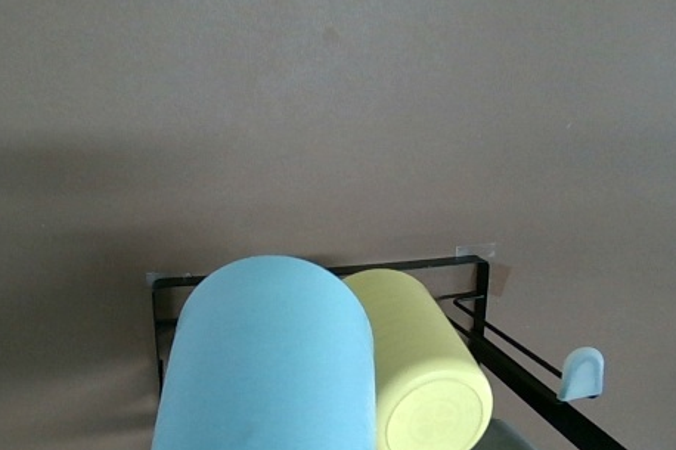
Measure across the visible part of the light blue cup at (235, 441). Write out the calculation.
Actual size ≈ 5.6 cm
Edge pixels: (154, 441), (374, 441)
Size in pixels = 374 − 154 = 220 px
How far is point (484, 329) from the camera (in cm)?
43.0
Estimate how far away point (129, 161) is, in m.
0.335
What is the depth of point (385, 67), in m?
0.353
